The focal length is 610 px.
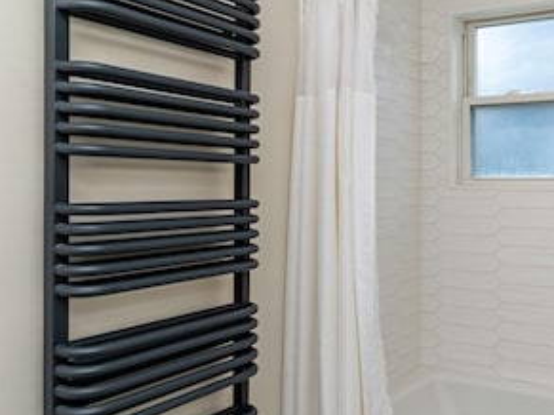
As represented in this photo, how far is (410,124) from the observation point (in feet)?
8.56

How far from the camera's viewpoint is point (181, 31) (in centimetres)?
144

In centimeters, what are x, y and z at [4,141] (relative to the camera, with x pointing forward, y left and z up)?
(126, 49, 12)

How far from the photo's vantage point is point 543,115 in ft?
7.98

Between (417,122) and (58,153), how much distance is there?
1772mm

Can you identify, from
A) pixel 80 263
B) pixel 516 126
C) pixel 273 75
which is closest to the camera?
pixel 80 263

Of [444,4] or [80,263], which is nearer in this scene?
[80,263]

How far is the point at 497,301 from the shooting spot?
8.02 feet

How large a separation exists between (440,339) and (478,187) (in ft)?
2.27

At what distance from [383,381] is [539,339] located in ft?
3.04

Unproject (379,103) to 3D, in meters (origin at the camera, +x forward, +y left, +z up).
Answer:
(2.41, -0.41, 0.40)

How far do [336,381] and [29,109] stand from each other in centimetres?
104

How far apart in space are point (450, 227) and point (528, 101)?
2.01 feet

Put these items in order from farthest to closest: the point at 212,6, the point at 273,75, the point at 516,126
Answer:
the point at 516,126 → the point at 273,75 → the point at 212,6

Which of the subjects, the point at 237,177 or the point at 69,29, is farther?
the point at 237,177

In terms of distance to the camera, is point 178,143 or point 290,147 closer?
point 178,143

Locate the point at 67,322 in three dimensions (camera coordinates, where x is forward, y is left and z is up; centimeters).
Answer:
(125, 39, -23)

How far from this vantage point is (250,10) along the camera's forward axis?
1627 millimetres

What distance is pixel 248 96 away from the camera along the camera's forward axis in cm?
159

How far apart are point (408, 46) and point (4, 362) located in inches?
78.0

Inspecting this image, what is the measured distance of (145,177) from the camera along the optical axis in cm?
150

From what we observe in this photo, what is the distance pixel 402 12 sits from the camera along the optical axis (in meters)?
2.56

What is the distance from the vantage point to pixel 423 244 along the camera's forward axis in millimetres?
2653
